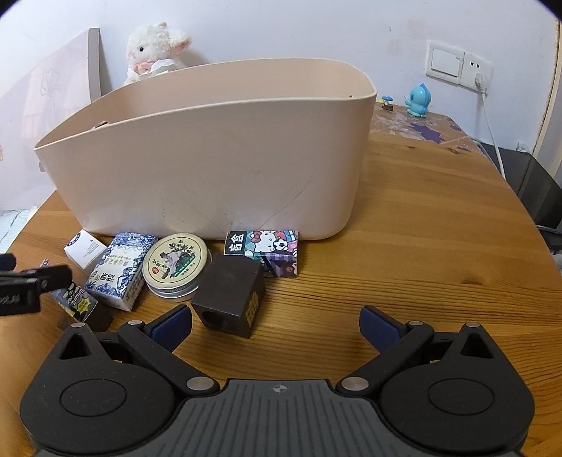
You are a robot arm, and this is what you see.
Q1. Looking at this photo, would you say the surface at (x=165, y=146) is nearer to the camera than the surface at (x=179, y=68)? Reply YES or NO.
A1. YES

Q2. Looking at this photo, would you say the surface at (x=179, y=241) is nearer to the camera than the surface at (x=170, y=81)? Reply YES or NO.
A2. YES

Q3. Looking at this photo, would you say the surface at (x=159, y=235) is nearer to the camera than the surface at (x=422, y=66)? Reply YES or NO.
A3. YES

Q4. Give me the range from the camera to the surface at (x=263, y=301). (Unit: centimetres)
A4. about 17.7 cm

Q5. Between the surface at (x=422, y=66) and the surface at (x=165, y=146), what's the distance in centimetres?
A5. about 55.8 cm

